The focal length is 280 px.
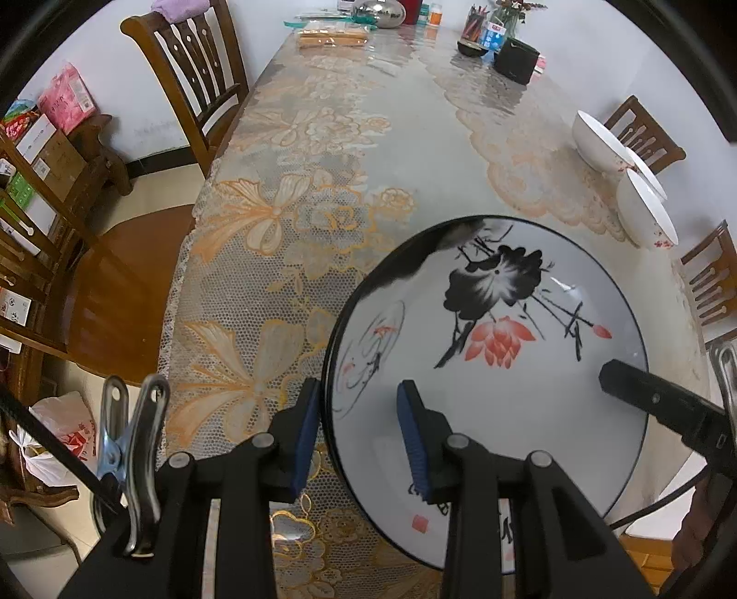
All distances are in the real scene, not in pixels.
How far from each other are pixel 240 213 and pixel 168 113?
4.388 feet

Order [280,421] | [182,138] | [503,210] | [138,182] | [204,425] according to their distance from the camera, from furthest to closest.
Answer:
[138,182]
[182,138]
[503,210]
[204,425]
[280,421]

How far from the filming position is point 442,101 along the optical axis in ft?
0.921

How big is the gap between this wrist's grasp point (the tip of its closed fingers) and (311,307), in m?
0.059

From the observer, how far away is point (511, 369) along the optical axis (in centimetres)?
14.1

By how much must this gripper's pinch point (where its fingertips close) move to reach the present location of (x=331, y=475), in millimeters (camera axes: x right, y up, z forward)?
(-14, -52, 3)

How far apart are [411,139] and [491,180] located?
0.088 meters

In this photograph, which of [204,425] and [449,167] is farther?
[449,167]

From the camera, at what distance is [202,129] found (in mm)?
637

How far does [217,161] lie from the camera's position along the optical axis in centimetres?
20.7

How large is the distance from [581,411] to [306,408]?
0.549 feet

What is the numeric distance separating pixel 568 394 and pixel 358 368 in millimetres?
134

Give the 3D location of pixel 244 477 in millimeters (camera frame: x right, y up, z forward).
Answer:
(-30, -43, 61)

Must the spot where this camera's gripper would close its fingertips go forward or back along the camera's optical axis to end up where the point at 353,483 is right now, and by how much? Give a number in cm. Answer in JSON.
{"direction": "back", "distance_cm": 3.4}

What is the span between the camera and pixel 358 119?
0.792 ft

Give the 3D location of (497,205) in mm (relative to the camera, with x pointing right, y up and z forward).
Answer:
(124, 96, 214)

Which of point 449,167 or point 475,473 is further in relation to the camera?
point 449,167

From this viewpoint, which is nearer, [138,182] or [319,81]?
[319,81]

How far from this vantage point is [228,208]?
0.188m

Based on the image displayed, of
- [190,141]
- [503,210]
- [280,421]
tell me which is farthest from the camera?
[190,141]

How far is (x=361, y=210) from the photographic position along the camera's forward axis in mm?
195

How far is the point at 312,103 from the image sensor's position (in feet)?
0.819

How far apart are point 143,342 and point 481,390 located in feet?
1.890

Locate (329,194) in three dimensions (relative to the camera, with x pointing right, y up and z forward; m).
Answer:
(-0.021, 0.090, 0.198)

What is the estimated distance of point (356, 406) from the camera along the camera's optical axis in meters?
0.118

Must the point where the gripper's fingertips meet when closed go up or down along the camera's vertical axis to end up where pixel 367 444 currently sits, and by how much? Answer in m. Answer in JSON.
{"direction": "down", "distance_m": 0.023}

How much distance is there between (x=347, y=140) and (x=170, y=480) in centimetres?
27.1
